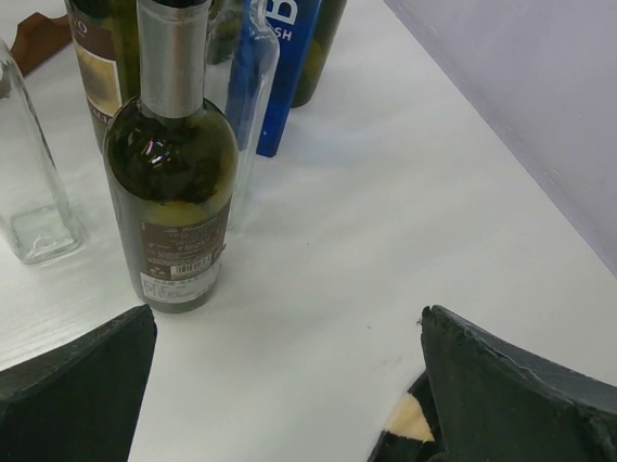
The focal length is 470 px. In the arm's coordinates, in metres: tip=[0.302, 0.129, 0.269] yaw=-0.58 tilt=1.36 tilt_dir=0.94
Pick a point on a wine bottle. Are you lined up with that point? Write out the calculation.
Wine bottle: pixel (170, 141)
Spot straight below the gripper: (212, 425)
Gap right in the picture ≈ -0.048 m
Gap up in the picture ≈ 0.104 m
Picture right, in the arm's axes = (cos(yaw), sin(yaw)) = (cos(-0.58), sin(-0.58)) = (0.836, -0.548)
Picture up, in the arm's axes = (-sin(yaw), cos(yaw)) = (0.548, 0.836)
Move = gap right × picture right + gap up × picture up = -0.048 × (0.836, -0.548) + 0.104 × (0.548, 0.836) = (0.017, 0.113) m
Target = tip + move = (0.302, 0.129) + (0.017, 0.113) = (0.319, 0.242) m
Length of the move = √(0.017² + 0.113²) = 0.114 m
Lined up (within 0.02 m)? 0.114 ≥ 0.02, so no
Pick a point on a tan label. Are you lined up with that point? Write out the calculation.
Tan label: pixel (93, 42)
Spot straight below the gripper: (212, 425)
Gap right in the picture ≈ -0.113 m
Gap up in the picture ≈ 0.224 m
Picture right, in the arm's axes = (cos(yaw), sin(yaw)) = (cos(-0.58), sin(-0.58)) = (0.836, -0.548)
Picture up, in the arm's axes = (-sin(yaw), cos(yaw)) = (0.548, 0.836)
Move = gap right × picture right + gap up × picture up = -0.113 × (0.836, -0.548) + 0.224 × (0.548, 0.836) = (0.028, 0.249) m
Target = tip + move = (0.302, 0.129) + (0.028, 0.249) = (0.330, 0.378) m
Length of the move = √(0.028² + 0.249²) = 0.251 m
Lined up (within 0.02 m)? 0.251 ≥ 0.02, so no
